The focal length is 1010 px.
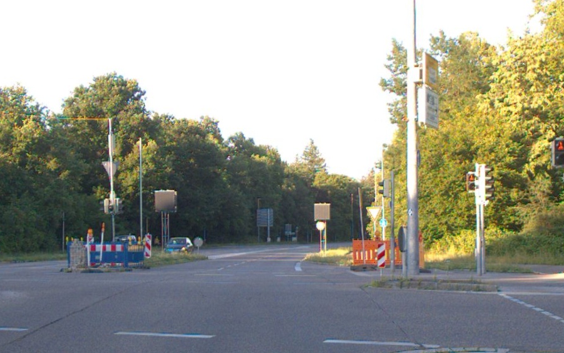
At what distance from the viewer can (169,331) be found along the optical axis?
1426cm

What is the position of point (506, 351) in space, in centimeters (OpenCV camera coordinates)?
(267, 199, 1202)

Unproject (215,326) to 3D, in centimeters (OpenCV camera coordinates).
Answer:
(-99, 212, 1496)

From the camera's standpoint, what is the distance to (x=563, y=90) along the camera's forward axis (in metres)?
65.9

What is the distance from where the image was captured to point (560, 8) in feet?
218

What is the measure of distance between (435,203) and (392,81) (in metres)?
21.6

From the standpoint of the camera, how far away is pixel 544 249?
160 ft

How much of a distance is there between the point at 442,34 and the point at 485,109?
6.82 metres

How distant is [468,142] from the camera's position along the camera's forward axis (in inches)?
2456

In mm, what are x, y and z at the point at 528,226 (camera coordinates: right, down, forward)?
(14009, 2717, 57778)

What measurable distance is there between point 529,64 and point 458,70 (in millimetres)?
12344

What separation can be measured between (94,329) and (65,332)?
0.47 metres

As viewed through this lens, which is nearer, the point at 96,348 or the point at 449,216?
the point at 96,348

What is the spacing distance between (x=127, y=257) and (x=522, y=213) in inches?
967

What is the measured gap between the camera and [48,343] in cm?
1296

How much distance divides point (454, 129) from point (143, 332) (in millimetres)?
50389

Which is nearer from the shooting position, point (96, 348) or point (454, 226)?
point (96, 348)

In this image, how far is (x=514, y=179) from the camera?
6383 centimetres

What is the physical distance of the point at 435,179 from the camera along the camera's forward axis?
60389 mm

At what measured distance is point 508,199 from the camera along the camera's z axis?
6219 centimetres
